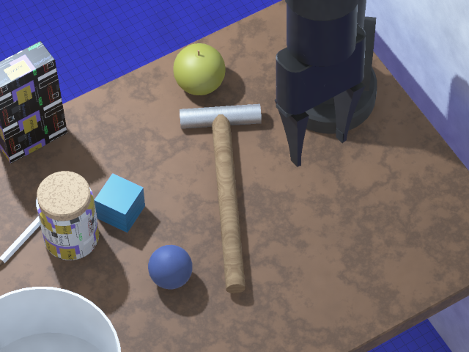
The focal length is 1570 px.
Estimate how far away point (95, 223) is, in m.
2.01
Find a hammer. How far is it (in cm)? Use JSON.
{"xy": [226, 178], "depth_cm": 207.4}
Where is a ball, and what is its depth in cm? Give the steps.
Pixel: (170, 267)
Edges: (148, 266), (192, 266)
Size in pixels = 192 - 148 = 44 px
True size ~ 5.6 cm
Distance from the camera = focal length * true size / size in pixels = 1570 * 5.6 / 44 = 199.8 cm
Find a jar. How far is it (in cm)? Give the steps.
Pixel: (67, 215)
Edges: (39, 220), (95, 210)
Size in pixels = sqrt((95 - 39)**2 + (220 - 210)**2) = 57 px
True size ~ 7.1 cm
Distance from the camera = focal length * true size / size in pixels = 1570 * 7.1 / 57 = 195.6 cm
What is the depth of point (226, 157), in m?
2.09
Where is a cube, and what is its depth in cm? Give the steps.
Pixel: (119, 202)
Edges: (109, 224), (130, 182)
Size in pixels = sqrt((130 - 109)**2 + (224 - 182)**2) = 47 px
True size ~ 6.4 cm
Distance from the camera = focal length * true size / size in pixels = 1570 * 6.4 / 47 = 213.8 cm
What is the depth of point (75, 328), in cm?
195.5
